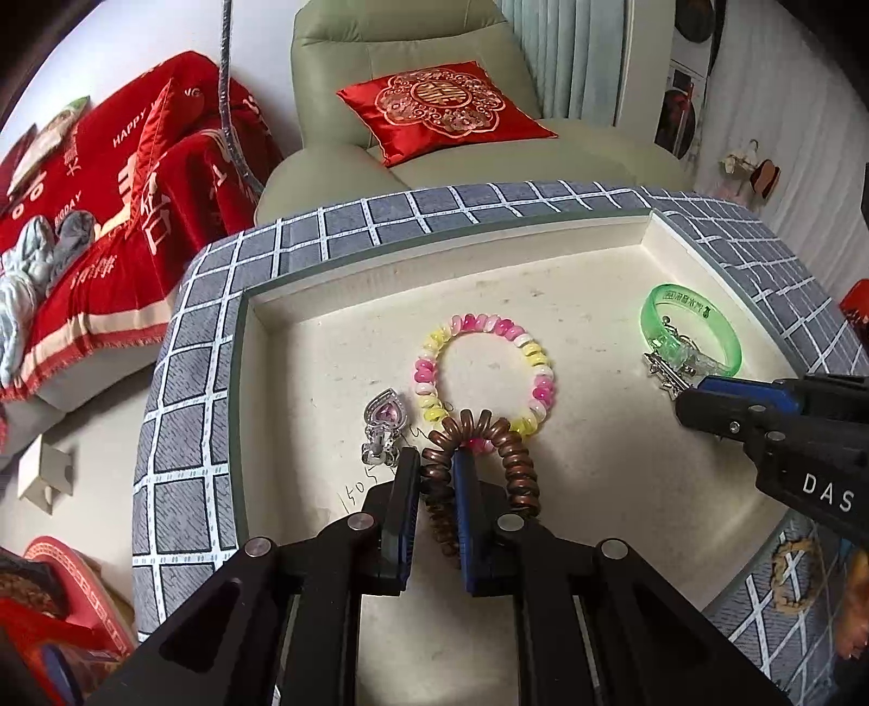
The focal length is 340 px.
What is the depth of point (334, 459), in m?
0.13
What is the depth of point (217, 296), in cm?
20.2
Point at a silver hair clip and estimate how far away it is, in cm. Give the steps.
Position in the image: (384, 413)
Edges: (365, 425), (403, 428)
Apparent size = sqrt((403 - 365)**2 + (428 - 425)**2) = 38 px
True size ~ 1.6 cm
Distance = focal length * true size / apparent size = 340 * 1.6 / 38 = 14.3 cm
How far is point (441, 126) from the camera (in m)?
0.57
